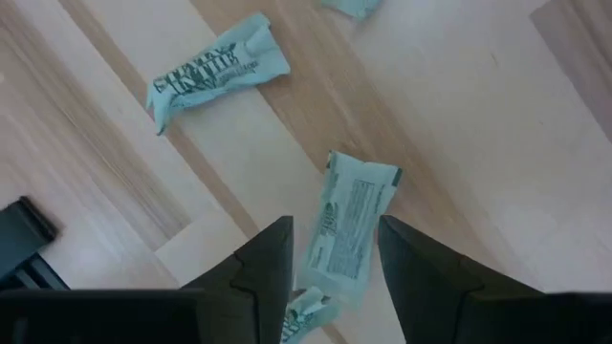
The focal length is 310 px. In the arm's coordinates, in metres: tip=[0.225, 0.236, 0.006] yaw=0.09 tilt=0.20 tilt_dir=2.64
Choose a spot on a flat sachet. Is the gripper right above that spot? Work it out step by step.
Flat sachet: pixel (349, 229)
Spot straight below the gripper: (339, 213)
Gap right in the picture ≈ 0.003 m
Gap up in the picture ≈ -0.006 m
Picture right, in the arm's axes = (cos(yaw), sin(yaw)) = (cos(0.09), sin(0.09)) = (0.996, 0.090)
Picture up, in the arm's axes = (-sin(yaw), cos(yaw)) = (-0.090, 0.996)
Move = gap right × picture right + gap up × picture up = 0.003 × (0.996, 0.090) + (-0.006) × (-0.090, 0.996) = (0.004, -0.006) m
New position = tip + move = (0.225, 0.236) + (0.004, -0.006) = (0.229, 0.230) m
Distance to move = √(0.004² + (-0.006)²) = 0.007 m
Lined up (within 0.02 m)? 0.007 < 0.02, so yes
